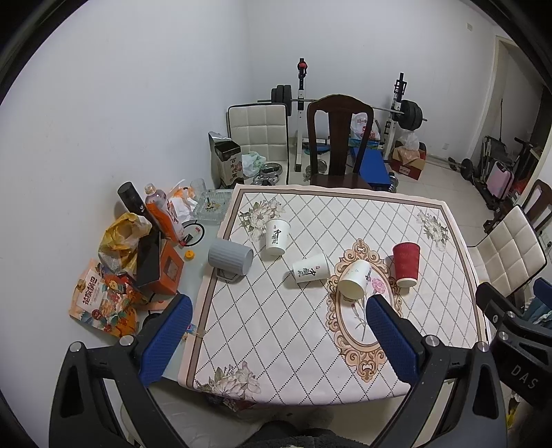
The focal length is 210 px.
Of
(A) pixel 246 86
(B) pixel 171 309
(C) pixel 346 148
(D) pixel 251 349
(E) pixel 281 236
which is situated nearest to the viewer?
(B) pixel 171 309

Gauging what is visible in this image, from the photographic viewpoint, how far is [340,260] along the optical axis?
22.92 inches

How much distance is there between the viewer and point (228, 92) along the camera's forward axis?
1.206 meters

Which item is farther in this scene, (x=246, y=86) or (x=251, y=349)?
(x=246, y=86)

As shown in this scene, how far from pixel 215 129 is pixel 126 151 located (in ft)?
2.375

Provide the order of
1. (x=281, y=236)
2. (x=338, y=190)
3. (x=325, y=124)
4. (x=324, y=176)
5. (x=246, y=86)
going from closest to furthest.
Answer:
(x=281, y=236)
(x=338, y=190)
(x=324, y=176)
(x=246, y=86)
(x=325, y=124)

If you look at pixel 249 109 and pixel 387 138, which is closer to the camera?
pixel 249 109

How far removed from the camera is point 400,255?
509 millimetres

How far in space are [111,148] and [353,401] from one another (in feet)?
2.945

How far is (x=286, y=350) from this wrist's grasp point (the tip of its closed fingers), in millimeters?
387

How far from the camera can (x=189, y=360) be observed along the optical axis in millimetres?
420

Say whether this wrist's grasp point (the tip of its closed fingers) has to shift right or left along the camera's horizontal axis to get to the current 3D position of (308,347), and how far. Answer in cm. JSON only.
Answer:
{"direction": "right", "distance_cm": 7.2}

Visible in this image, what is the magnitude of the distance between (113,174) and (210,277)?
42.2cm

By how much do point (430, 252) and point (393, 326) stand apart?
2.181ft

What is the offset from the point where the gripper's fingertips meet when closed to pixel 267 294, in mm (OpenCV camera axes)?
(-25, 121, 401)

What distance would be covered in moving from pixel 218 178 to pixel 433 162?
2720 mm

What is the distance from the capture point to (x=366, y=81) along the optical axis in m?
1.633

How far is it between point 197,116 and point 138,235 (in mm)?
705

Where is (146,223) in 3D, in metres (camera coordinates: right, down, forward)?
(-0.363, -0.030, 0.510)

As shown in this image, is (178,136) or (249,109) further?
(249,109)

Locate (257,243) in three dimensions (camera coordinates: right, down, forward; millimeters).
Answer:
(-61, 29, 633)

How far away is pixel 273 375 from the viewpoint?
0.402m

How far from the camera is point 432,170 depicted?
2078 millimetres

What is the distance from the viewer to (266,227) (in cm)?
61.5

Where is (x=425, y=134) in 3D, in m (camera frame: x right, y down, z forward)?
(1.844, -1.246, 1.958)

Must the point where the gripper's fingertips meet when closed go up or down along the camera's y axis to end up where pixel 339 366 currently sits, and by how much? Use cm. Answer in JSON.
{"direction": "down", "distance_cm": 26.9}

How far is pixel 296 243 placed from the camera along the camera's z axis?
2.052 feet
